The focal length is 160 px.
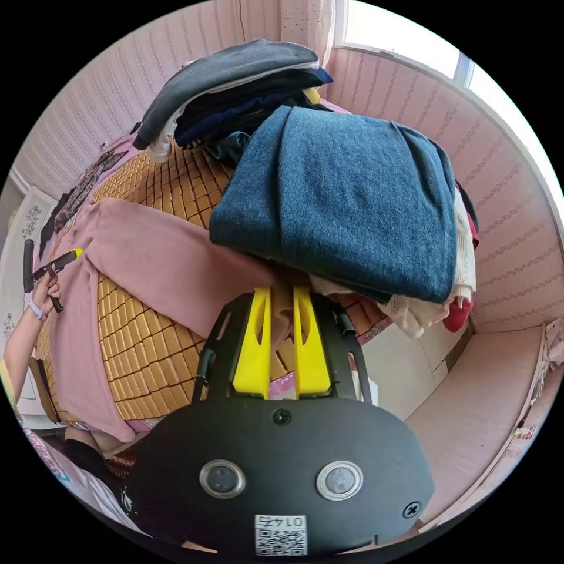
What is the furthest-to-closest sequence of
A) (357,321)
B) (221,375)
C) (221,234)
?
(357,321)
(221,234)
(221,375)

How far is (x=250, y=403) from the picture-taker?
4.7cm

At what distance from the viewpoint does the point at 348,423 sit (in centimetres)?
4.0

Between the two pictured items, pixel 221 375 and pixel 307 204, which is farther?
pixel 307 204

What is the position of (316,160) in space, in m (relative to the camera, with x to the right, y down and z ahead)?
(0.027, -0.096, 0.102)

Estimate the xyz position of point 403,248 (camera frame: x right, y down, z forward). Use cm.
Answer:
(7.5, -2.4, 8.4)

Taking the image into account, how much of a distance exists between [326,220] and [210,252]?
164 mm

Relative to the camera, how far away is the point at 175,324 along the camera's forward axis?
19.9cm

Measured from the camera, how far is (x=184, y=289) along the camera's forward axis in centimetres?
19.8

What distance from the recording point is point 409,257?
0.082 metres

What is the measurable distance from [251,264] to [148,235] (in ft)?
0.675

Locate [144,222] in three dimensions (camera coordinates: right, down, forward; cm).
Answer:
(-25.0, -11.6, 22.4)

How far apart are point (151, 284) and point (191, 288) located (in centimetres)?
8.0

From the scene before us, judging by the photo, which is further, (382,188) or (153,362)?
(153,362)

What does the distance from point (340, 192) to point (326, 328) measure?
0.086m

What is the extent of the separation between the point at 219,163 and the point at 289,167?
0.851ft

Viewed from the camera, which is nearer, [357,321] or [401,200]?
[401,200]

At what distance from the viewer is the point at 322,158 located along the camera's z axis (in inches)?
3.99

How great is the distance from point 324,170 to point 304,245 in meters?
0.062

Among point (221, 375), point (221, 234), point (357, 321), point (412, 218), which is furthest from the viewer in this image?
point (357, 321)

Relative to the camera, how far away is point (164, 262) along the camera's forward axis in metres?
0.209

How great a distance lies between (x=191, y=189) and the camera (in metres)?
0.253

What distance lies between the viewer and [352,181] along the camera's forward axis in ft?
0.311
